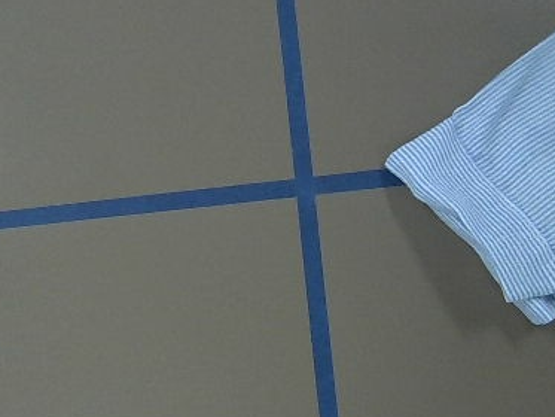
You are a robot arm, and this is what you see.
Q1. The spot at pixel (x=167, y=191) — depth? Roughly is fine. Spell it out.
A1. Thirty-eight centimetres

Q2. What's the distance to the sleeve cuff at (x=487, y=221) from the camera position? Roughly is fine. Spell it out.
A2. Thirty-six centimetres

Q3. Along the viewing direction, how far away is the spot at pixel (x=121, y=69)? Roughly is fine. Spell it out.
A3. Thirty-nine centimetres

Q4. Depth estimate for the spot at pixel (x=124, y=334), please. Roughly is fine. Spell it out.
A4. Thirty-seven centimetres

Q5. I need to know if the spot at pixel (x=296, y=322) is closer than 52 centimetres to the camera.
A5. Yes

